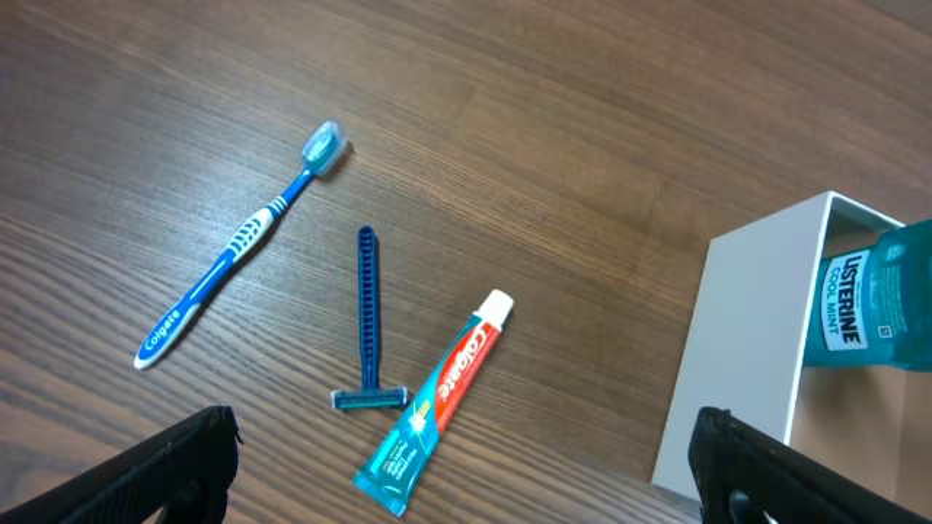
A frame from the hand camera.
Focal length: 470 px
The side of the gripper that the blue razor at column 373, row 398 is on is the left.
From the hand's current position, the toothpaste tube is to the left.
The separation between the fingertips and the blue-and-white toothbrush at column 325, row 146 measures 9.9 in.
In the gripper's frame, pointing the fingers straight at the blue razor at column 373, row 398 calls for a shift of 2.1 in left and 4.8 in down.
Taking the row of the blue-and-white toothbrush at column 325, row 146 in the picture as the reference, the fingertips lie below it.
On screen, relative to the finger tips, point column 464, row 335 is higher.
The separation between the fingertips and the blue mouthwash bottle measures 10.4 in.
